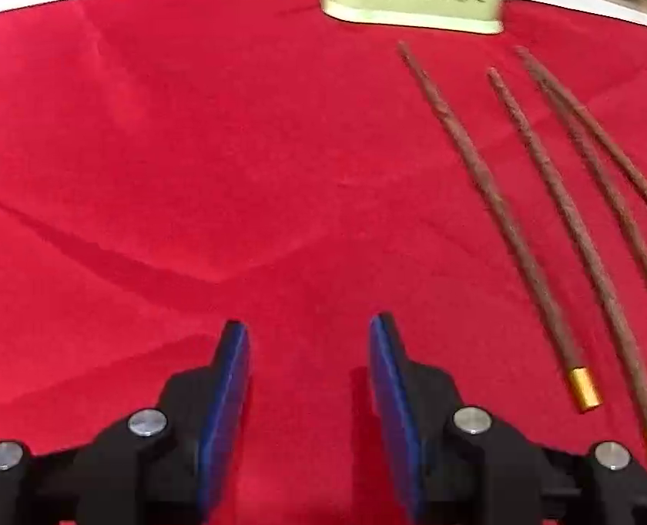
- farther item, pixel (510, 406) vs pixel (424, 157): Pixel (424, 157)
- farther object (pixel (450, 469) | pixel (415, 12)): Pixel (415, 12)
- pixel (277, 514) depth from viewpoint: 12 centimetres
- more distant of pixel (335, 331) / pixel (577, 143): Pixel (577, 143)
